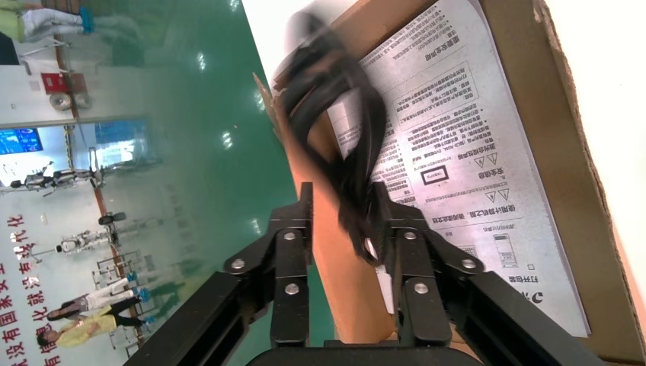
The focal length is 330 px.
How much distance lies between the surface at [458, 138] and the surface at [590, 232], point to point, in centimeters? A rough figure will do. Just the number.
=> 9
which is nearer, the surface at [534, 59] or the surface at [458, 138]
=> surface at [534, 59]
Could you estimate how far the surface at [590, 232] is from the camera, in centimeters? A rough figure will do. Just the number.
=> 17
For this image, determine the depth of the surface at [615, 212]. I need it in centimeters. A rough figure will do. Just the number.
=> 16
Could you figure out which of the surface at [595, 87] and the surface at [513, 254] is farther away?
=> surface at [513, 254]
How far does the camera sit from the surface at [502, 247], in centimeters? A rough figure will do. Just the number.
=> 21
